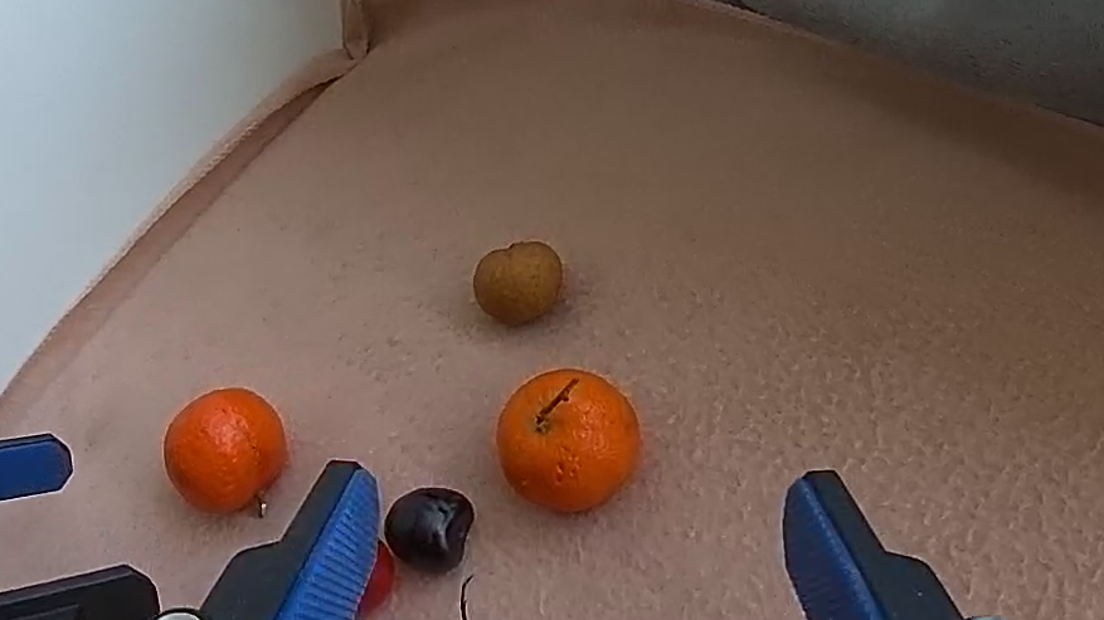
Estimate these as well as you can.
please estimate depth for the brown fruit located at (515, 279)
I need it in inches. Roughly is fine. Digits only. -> 9
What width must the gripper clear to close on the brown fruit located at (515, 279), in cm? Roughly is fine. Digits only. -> 3
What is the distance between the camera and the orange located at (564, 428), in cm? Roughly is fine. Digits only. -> 19
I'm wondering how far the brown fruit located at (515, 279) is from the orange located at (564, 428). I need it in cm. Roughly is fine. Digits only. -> 6
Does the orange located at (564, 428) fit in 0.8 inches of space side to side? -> no
